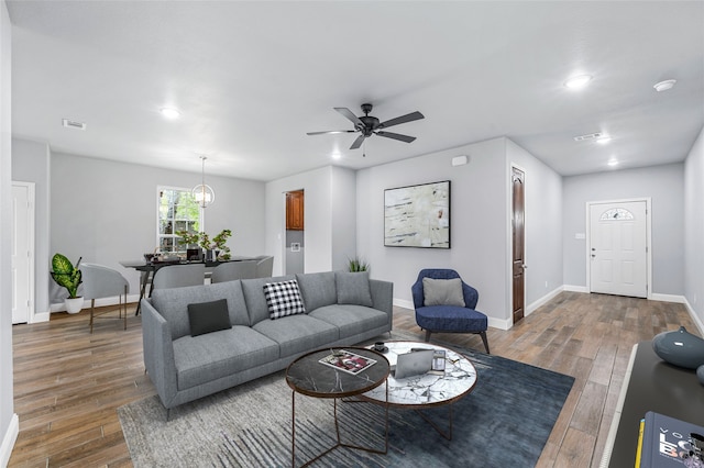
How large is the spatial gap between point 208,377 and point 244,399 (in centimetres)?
38

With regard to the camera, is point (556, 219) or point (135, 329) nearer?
point (135, 329)

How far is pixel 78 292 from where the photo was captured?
209 inches

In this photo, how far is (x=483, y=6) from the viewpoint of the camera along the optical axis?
188 centimetres

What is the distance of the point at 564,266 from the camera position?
7160 mm

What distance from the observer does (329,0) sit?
184 centimetres

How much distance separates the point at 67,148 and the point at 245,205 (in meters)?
3.32

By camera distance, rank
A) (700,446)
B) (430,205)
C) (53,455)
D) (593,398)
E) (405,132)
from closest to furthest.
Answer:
(700,446) → (53,455) → (593,398) → (405,132) → (430,205)

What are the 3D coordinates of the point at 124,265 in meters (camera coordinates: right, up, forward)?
(-3.16, -0.44, 4.29)

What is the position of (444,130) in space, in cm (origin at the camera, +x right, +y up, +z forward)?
(122, 136, 404)

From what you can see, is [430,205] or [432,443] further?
[430,205]

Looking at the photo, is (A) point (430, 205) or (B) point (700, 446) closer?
(B) point (700, 446)

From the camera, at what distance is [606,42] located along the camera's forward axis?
2.21 meters

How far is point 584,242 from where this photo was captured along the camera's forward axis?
272 inches

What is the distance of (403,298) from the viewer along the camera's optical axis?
18.5ft

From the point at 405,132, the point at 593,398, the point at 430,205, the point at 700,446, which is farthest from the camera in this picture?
the point at 430,205

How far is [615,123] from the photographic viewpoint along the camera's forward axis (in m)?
3.75

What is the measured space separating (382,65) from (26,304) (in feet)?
19.5

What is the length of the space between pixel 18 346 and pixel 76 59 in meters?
3.43

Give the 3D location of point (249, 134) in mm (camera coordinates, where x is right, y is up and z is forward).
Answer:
(-1418, 1372, 4254)

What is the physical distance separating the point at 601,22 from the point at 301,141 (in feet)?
11.3

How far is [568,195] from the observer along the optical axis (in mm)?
7105

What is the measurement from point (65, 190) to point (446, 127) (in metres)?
6.32
